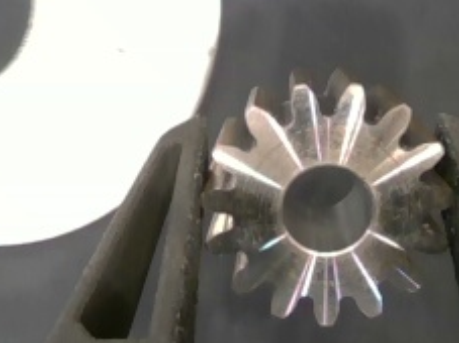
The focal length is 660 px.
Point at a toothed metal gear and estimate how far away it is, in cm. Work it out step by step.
Pixel: (314, 214)
Edge pixels: (322, 94), (334, 322)
Apparent size = sqrt((334 - 322)**2 + (322 - 94)**2) = 228 px
Real size ~ 3.9 cm
Distance = focal length * real size / apparent size = 660 * 3.9 / 228 = 11.3 cm
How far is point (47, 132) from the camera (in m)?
0.178
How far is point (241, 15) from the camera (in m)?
0.175
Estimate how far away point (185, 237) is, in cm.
8.9
